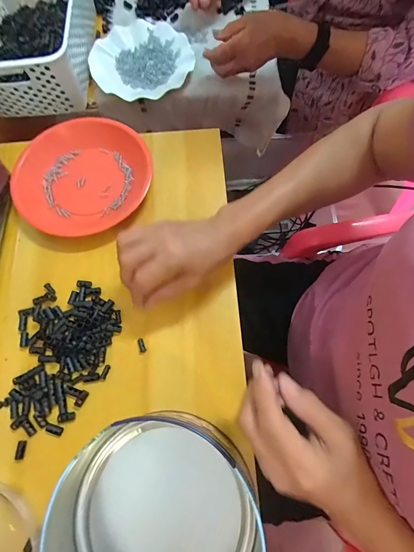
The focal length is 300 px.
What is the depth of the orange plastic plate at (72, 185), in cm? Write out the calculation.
Edge pixels: (10, 177), (152, 177)
Physical size ~ 20.7 cm
Apparent size = 152 - 10 = 142 px
Distance from the camera = focal length * physical size / apparent size = 300 * 20.7 / 142 = 43.7 cm
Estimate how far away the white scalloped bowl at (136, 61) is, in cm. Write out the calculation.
Edge pixels: (87, 60), (195, 60)
Physical size ~ 20.1 cm
Apparent size = 195 - 87 = 108 px
Distance from the camera = focal length * physical size / apparent size = 300 * 20.1 / 108 = 55.8 cm
